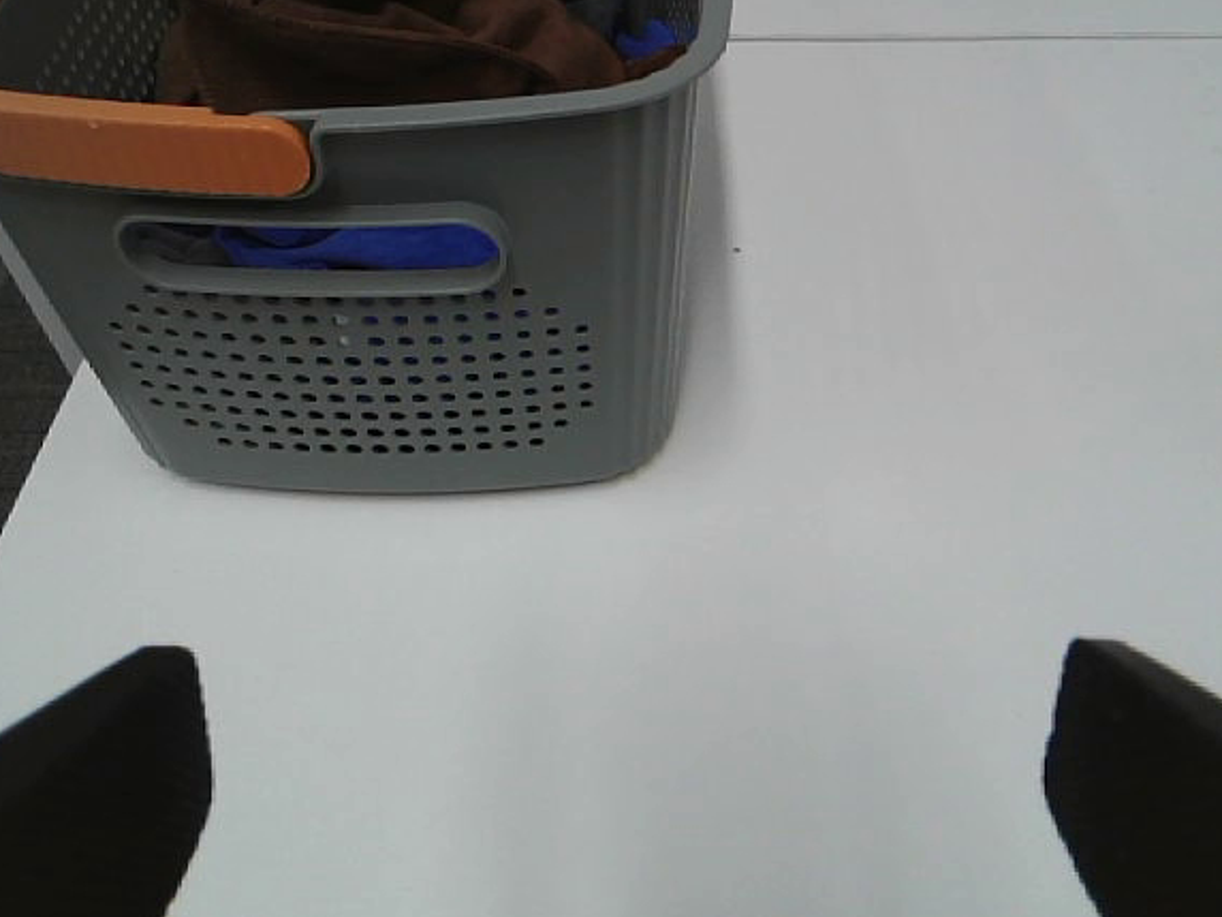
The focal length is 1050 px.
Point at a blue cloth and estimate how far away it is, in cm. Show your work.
Location: (436, 246)
Opposite edges: (221, 246), (496, 246)
Size in pixels = 496 - 221 = 275 px
Real size: about 9.1 cm
Distance = focal length * real size / size in pixels = 1050 * 9.1 / 275 = 34.7 cm
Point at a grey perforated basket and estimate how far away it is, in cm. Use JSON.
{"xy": [522, 370], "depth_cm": 38.7}
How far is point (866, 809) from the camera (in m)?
0.360
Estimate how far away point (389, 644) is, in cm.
40.5
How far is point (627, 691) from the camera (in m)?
0.390
